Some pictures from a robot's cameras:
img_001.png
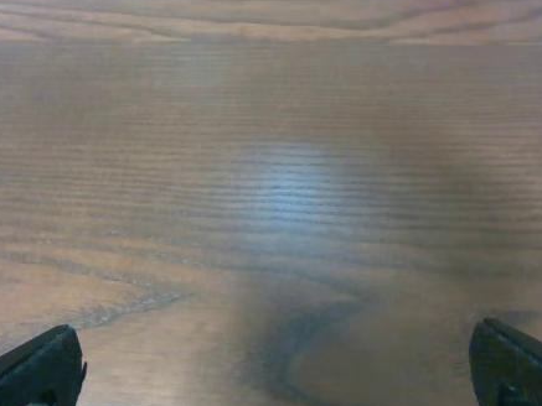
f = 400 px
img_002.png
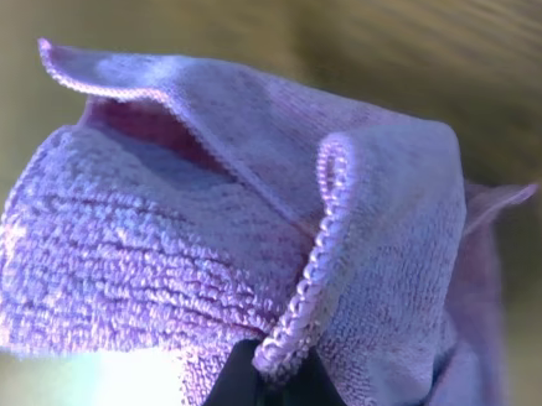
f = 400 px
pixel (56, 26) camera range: 32.1 cm.
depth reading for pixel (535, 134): 23.0 cm.
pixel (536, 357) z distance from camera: 23.0 cm.
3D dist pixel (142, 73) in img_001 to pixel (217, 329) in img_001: 17.6 cm.
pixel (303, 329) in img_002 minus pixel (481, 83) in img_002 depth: -16.0 cm.
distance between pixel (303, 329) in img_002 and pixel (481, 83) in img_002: 22.0 cm.
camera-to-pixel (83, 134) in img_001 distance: 24.1 cm.
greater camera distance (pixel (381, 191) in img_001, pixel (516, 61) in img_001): Pixel (516, 61) in img_001.
